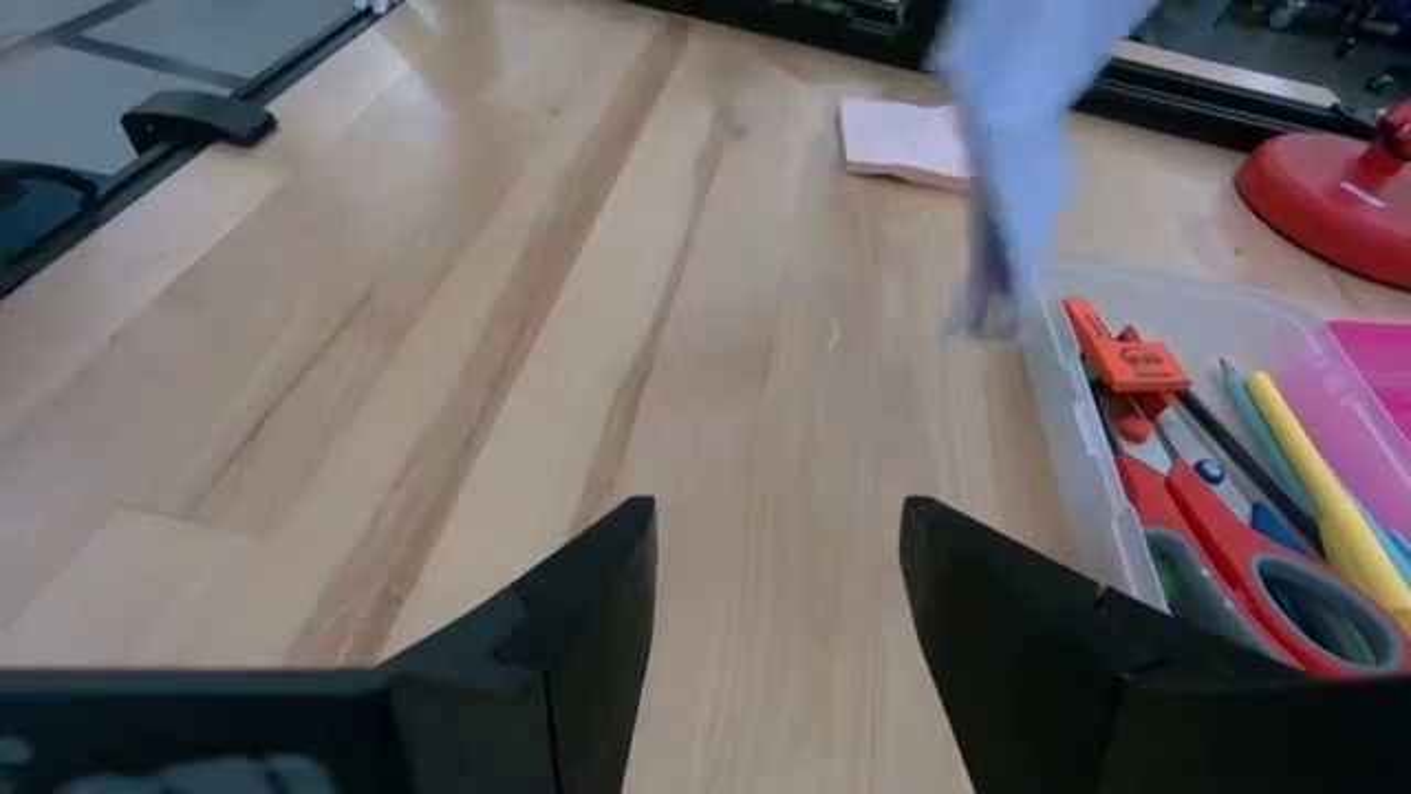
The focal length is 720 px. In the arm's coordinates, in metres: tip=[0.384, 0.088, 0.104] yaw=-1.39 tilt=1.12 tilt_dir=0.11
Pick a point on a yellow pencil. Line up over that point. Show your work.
Yellow pencil: at (1359, 561)
Where the gripper would land: (689, 756)
Error right in the picture ≈ 0.230 m
Error up in the picture ≈ 0.066 m
Picture right, in the arm's axes = (cos(yaw), sin(yaw)) = (cos(-1.39), sin(-1.39)) = (0.180, -0.984)
Picture up, in the arm's axes = (-sin(yaw), cos(yaw)) = (0.984, 0.180)
Move = error right · picture right + error up · picture up = 0.230 · (0.180, -0.984) + 0.066 · (0.984, 0.180) = (0.106, -0.214) m
Goal = tip + move = (0.384, 0.088) + (0.106, -0.214) = (0.490, -0.126) m
Length of the move = √(0.106² + (-0.214)²) = 0.239 m
Lined up to begin with (within 0.02 m)? 0.239 ≥ 0.02, so no
